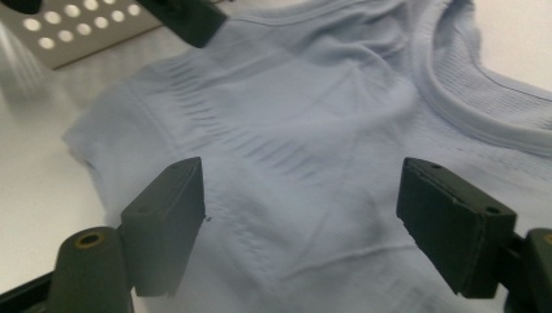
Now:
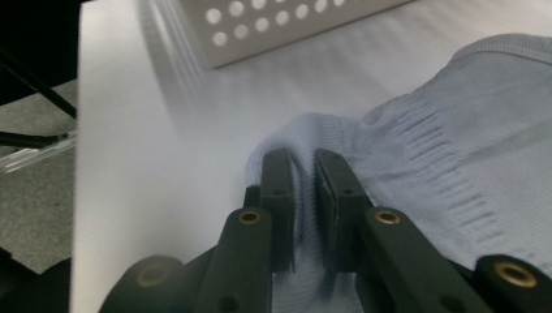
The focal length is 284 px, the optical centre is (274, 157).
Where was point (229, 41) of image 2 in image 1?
[57, 44]
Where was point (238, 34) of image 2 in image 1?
[64, 38]
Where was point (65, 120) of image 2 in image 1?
out of view
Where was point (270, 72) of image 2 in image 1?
[100, 66]
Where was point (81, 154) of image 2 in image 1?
out of view
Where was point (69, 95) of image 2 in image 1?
out of view
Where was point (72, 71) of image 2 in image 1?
out of view
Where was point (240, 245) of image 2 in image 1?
on the gripper
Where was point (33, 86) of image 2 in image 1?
out of view
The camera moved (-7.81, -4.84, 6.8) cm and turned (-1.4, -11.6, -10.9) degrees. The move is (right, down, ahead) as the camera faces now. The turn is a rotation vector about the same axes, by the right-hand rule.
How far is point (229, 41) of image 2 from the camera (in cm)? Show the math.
Match in image 1: (57, 44)
Lens distortion: small
With the camera's turn undone = (57, 44) rotated by (1.4, 11.6, 10.9) degrees = (157, 19)
Parallax in x = 157 − 229 = -72 px
Pixels from centre = 157 − 274 = -117 px
Depth = (focal length × move right − pixels from centre × move ahead) ÷ parallax = (284 × (-7.81) − (-117) × 6.8) ÷ (-72) = (-2218.04 − (-795.6)) ÷ (-72) = -1422.44 ÷ (-72) = 19.8 cm
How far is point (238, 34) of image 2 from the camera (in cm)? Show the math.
Match in image 1: (64, 38)
Lens distortion: small
With the camera's turn undone = (64, 38) rotated by (1.4, 11.6, 10.9) degrees = (163, 14)
Parallax in x = 163 − 238 = -75 px
Pixels from centre = 163 − 274 = -111 px
Depth = (focal length × move right − pixels from centre × move ahead) ÷ parallax = (284 × (-7.81) − (-111) × 6.8) ÷ (-75) = (-2218.04 − (-754.8)) ÷ (-75) = -1463.24 ÷ (-75) = 19.5 cm
